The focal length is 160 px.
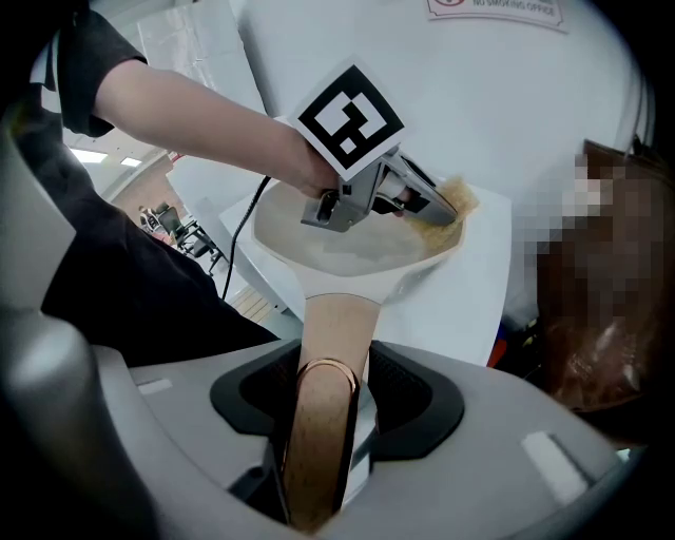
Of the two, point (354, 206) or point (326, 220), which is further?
point (326, 220)

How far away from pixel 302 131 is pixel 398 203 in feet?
0.35

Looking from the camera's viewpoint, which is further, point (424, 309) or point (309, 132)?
point (424, 309)

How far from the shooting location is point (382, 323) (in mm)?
156

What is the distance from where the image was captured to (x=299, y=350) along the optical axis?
3.62 inches

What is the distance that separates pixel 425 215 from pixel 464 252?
91 millimetres

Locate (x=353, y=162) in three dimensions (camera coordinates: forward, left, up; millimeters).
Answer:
(104, -12, 73)

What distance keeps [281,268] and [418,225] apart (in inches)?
7.79

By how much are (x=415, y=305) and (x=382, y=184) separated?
0.13 meters

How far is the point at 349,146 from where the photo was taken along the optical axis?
95 mm

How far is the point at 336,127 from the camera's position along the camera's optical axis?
0.09m

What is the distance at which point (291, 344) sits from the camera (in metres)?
0.09

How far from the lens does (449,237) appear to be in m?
0.17

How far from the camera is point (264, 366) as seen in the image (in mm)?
65

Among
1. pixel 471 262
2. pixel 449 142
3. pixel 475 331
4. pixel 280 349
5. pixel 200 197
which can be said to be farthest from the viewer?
pixel 200 197

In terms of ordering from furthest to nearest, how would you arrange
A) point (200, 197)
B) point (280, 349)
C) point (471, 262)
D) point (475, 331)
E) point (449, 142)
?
1. point (200, 197)
2. point (449, 142)
3. point (471, 262)
4. point (475, 331)
5. point (280, 349)

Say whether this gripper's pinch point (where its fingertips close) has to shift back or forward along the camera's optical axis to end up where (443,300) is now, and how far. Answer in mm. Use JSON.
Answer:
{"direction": "forward", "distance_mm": 46}

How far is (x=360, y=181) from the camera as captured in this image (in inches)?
4.65

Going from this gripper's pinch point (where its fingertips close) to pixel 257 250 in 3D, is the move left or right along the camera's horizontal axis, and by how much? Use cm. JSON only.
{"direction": "left", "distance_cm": 13.6}

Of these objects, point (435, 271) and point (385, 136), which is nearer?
point (385, 136)

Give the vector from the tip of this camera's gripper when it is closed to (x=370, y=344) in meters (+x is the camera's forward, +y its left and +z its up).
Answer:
(-0.011, -0.029, 0.001)

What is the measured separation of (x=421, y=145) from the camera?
0.996 feet

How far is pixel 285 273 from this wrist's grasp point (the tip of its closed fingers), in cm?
13.6

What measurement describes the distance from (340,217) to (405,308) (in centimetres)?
12.4

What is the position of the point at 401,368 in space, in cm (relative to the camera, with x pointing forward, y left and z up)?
(6.7, -3.2, -5.2)

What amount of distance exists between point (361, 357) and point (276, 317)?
1183 millimetres

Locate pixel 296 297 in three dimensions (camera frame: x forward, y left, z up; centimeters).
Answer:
(18.9, 4.9, -4.2)
